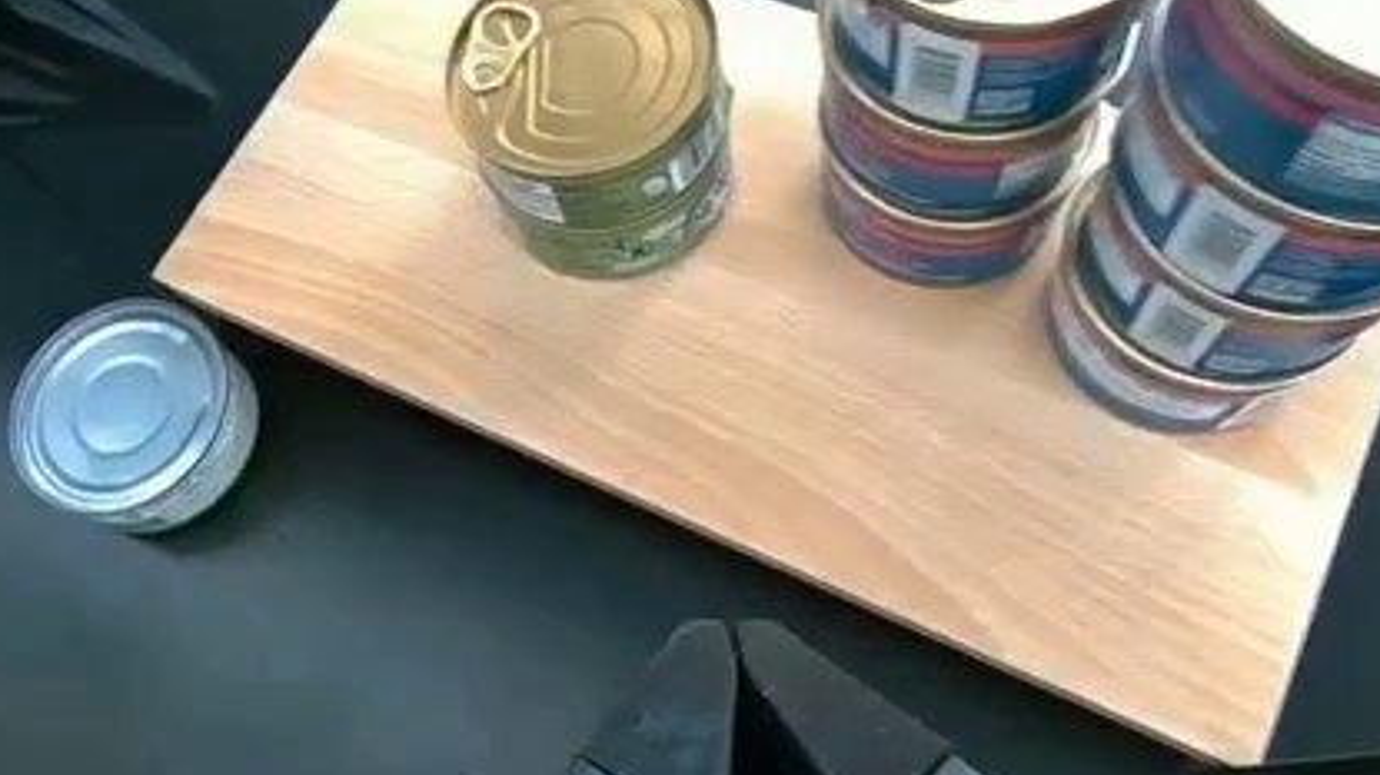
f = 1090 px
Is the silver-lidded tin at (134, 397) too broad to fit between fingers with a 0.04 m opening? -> yes
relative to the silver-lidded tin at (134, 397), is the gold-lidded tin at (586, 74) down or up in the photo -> up
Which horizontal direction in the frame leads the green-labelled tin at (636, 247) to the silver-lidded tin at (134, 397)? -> left
